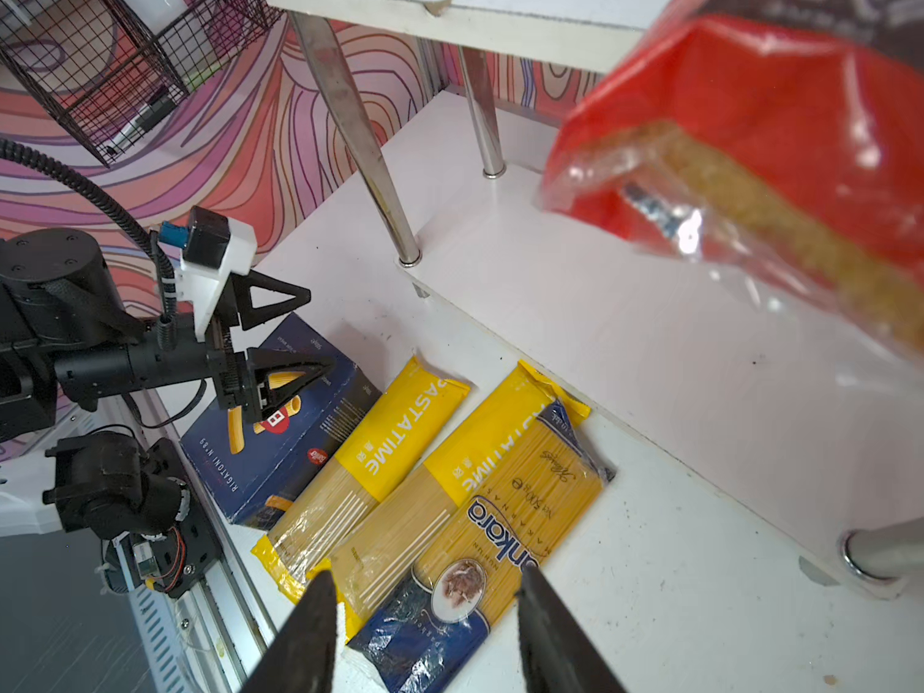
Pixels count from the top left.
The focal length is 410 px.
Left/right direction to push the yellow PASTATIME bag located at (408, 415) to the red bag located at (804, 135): right.
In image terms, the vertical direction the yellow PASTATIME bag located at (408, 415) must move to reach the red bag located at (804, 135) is up.
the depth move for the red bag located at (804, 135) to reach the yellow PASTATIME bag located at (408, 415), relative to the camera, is farther
